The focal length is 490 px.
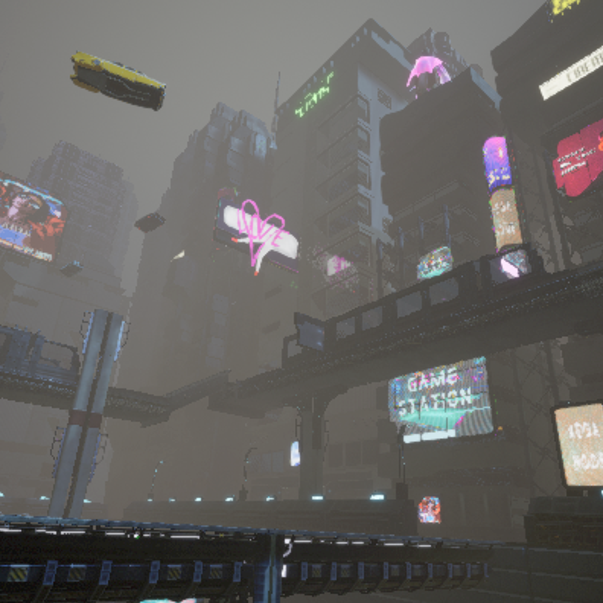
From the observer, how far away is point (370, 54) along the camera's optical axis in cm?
7618

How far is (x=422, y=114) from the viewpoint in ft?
174

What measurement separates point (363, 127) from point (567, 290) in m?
52.9

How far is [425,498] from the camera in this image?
3843 centimetres

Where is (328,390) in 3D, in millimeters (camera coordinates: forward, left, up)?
(40575, -2180, -7425)

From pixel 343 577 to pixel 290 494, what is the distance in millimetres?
42378

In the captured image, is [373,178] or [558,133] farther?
[373,178]

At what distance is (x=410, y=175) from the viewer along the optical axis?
169 feet

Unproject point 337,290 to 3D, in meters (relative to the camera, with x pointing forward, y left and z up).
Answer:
(63.53, -4.59, 1.49)

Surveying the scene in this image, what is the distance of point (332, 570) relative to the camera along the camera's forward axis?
54.8 feet

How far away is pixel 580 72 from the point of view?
128ft

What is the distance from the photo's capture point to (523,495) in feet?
113

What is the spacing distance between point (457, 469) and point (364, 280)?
28192mm

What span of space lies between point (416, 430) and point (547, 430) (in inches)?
408

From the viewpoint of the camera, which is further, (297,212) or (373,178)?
(297,212)

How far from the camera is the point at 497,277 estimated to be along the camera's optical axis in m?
32.2

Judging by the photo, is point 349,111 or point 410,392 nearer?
point 410,392

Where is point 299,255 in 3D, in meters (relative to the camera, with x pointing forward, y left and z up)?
(72.13, 0.41, 6.86)

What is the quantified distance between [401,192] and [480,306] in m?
27.3

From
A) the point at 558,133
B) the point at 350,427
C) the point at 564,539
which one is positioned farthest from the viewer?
the point at 350,427

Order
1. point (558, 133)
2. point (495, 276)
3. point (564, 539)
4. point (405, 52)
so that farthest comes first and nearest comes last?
1. point (405, 52)
2. point (558, 133)
3. point (495, 276)
4. point (564, 539)

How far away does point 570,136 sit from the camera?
3650 centimetres

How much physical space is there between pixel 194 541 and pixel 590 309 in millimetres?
22234
